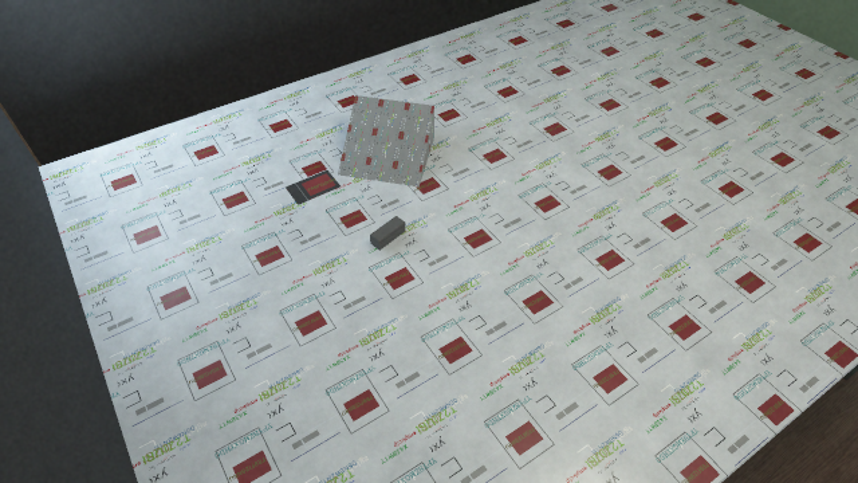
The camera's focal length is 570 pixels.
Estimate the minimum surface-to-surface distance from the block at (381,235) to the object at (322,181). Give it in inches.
5.6
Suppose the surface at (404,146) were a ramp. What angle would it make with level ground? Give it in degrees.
30
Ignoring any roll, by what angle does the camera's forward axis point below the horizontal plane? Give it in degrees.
49
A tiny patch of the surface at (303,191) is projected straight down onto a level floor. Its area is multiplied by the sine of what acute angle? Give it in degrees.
90
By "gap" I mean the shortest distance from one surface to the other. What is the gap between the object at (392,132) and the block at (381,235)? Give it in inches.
4.0
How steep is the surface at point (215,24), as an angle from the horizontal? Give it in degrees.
90
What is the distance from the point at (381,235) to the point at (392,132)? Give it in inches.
9.5
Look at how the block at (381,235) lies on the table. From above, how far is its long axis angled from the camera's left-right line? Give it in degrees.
46
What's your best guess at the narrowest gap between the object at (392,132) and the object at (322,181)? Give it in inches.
0.4
